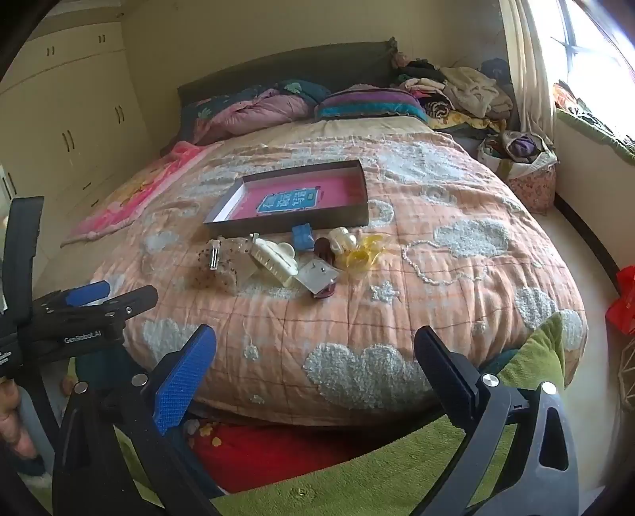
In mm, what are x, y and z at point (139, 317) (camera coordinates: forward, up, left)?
(332, -98, 304)

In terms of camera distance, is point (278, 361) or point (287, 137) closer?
point (278, 361)

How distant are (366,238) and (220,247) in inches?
8.59

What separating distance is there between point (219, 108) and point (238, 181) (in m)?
1.08

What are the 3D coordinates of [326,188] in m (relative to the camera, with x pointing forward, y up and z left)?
(0.515, 0.157, -0.024)

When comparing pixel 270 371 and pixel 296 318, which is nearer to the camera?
pixel 270 371

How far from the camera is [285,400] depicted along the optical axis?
25.6 cm

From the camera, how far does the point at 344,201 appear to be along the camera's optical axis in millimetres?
455

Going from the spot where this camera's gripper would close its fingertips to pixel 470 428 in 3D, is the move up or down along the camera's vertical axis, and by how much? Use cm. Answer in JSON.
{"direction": "down", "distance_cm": 2.0}

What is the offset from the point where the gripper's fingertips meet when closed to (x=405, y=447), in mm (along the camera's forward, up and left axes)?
(14, -115, -72)

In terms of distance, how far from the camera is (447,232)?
34.9 centimetres

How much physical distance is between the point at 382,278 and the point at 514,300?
7.43 inches

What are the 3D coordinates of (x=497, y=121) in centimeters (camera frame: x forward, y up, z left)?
(118.9, 102.1, -133.6)

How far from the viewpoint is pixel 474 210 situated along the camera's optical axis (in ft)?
1.25

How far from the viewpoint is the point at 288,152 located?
787mm

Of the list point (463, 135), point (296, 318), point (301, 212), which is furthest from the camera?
point (463, 135)

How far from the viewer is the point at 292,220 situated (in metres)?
0.40

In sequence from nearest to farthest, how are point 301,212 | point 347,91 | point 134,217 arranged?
point 301,212 < point 134,217 < point 347,91

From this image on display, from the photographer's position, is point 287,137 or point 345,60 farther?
point 345,60

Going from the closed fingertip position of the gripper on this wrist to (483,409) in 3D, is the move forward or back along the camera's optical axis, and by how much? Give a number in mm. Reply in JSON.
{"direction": "back", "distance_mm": 75}

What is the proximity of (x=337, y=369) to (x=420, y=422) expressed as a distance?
0.13 m

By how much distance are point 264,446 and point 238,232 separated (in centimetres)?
35.7

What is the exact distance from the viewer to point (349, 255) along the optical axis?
33.2 centimetres

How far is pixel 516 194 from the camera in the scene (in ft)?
3.49

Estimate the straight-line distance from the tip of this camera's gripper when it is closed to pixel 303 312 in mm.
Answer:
166

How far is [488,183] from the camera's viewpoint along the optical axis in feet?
1.44

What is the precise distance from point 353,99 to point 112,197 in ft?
4.92
